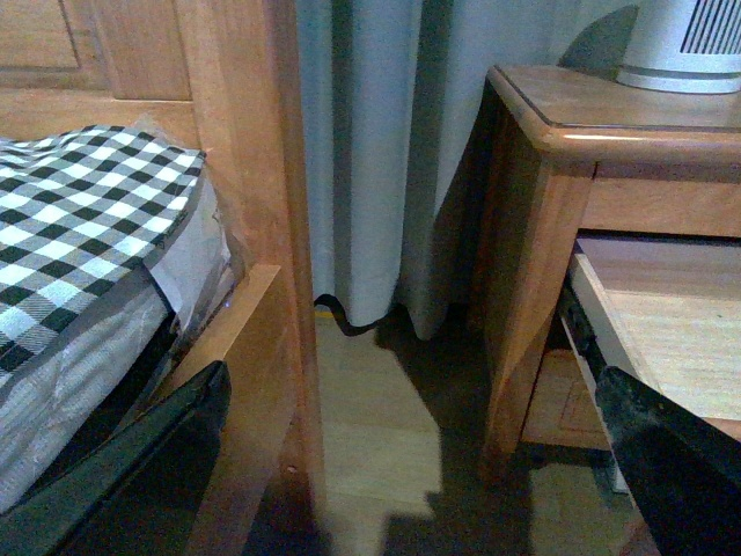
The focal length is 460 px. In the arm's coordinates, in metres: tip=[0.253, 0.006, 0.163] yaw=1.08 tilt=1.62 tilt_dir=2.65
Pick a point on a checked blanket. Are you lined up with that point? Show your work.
Checked blanket: pixel (94, 196)
Going straight down, the gripper lands: below the picture
Error right in the picture ≈ -0.156 m
Error up in the picture ≈ 0.160 m
Picture right, in the arm's axes = (cos(yaw), sin(yaw)) = (cos(1.08), sin(1.08)) = (0.471, 0.882)
Picture up, in the arm's axes = (-sin(yaw), cos(yaw)) = (-0.882, 0.471)
Move = error right × picture right + error up × picture up = -0.156 × (0.471, 0.882) + 0.160 × (-0.882, 0.471) = (-0.215, -0.062) m
Goal = tip + move = (0.253, 0.006) + (-0.215, -0.062) = (0.038, -0.056) m
Distance to move = √((-0.215)² + (-0.062)²) = 0.224 m
Lined up (within 0.02 m)? 0.224 ≥ 0.02, so no
